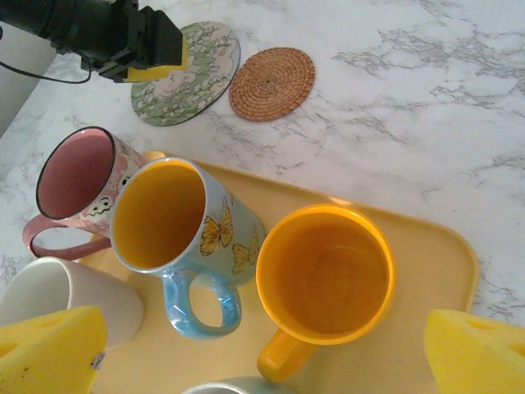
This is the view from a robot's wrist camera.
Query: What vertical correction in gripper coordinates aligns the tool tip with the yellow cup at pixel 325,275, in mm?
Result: It's 100 mm down in the gripper's frame.
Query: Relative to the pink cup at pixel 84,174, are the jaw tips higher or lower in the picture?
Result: In the picture, the jaw tips appear lower than the pink cup at pixel 84,174.
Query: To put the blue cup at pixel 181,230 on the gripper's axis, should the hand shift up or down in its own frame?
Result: In the gripper frame, the vertical direction toward the blue cup at pixel 181,230 is down.
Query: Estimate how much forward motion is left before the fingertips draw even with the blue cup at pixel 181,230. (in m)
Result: About 0.199 m.
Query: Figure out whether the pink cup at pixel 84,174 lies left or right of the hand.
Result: The answer is left.
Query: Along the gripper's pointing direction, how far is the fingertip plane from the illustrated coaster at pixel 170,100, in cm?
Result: Around 38.7 cm forward.
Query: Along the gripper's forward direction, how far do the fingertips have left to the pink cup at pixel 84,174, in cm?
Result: 21.6 cm in the pointing direction.
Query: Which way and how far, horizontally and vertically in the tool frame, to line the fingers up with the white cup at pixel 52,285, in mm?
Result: It's 189 mm left and 116 mm down in the gripper's frame.
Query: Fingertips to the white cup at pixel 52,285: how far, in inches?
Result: I'd put it at 10.6 in.
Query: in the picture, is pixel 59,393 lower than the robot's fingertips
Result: Yes.
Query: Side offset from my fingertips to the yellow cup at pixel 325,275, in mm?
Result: From here, 51 mm right.
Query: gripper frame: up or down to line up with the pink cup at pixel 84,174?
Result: In the end effector's frame, the vertical direction toward the pink cup at pixel 84,174 is down.
